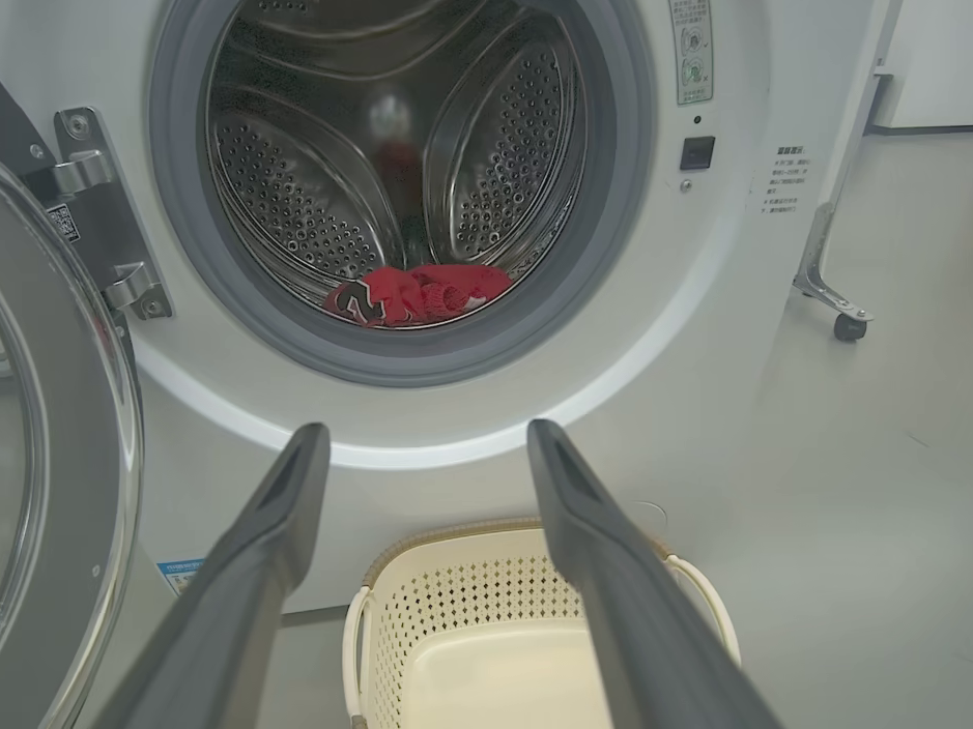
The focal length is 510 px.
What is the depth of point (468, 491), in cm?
44.7
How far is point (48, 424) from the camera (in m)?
0.230
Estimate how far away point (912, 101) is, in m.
2.408
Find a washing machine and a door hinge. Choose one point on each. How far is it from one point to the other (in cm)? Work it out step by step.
Washing machine: at (150, 157), depth ≈ 30.1 cm
Door hinge: at (81, 188), depth ≈ 27.8 cm
Difference in the image plane ≈ 3.7 cm
Depth difference = 30.1 − 27.8 = 2.3 cm
Distance = √(difference in the image plane² + depth difference²) = √(3.7² + 2.3²) = 4.4 cm
